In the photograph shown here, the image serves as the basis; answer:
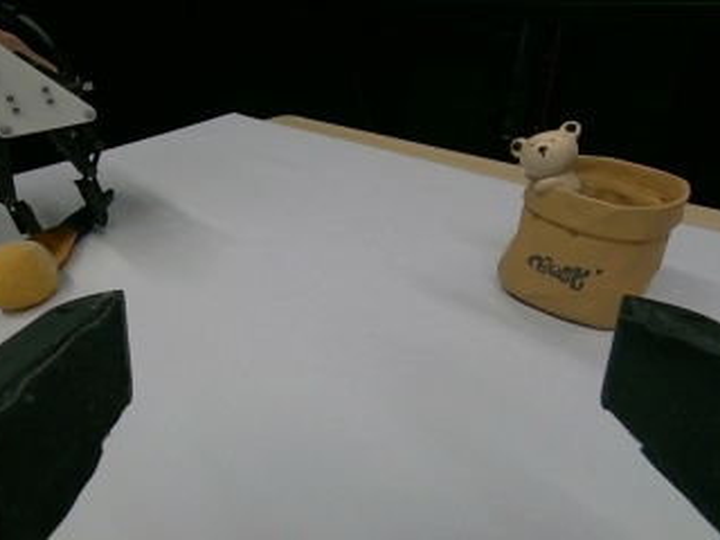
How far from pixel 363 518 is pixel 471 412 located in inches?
2.92

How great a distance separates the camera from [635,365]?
8.6 centimetres

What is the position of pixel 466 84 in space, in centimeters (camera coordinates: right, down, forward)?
(29.4, -51.6, 138.7)

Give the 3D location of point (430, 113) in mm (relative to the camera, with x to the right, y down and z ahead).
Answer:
(207, -464, 1474)

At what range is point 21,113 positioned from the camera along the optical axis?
0.297 m

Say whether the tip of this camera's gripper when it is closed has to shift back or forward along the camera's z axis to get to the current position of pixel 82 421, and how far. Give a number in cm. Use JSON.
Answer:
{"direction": "back", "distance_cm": 4.4}

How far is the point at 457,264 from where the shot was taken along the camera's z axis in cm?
34.8

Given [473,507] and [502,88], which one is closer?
[473,507]

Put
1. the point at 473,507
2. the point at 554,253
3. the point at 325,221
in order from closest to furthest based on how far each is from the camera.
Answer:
the point at 473,507
the point at 554,253
the point at 325,221

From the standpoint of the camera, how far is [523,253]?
11.57 inches

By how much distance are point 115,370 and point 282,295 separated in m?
0.237

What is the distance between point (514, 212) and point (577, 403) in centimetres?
20.8

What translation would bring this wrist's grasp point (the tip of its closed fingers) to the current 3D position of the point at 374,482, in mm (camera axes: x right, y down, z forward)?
(7, 81, 90)

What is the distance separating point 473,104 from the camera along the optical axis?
1406 millimetres

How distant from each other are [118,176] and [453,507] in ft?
1.532

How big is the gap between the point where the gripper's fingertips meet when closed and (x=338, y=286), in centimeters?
21.1

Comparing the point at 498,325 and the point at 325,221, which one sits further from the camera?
the point at 325,221

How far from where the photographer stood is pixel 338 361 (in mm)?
264

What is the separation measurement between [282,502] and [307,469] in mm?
18

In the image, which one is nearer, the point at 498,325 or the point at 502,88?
the point at 498,325

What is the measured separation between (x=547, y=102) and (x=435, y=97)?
0.502 meters

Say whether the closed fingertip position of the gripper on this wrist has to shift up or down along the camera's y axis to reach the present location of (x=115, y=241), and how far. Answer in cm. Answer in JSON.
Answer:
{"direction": "up", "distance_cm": 2.9}

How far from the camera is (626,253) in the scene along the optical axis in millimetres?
261

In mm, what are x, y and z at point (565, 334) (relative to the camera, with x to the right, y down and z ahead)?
(114, 36, 284)

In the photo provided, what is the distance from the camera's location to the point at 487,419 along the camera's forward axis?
0.232 metres

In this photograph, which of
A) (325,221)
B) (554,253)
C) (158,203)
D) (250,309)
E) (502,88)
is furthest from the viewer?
(502,88)

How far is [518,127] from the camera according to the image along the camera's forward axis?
5.640 ft
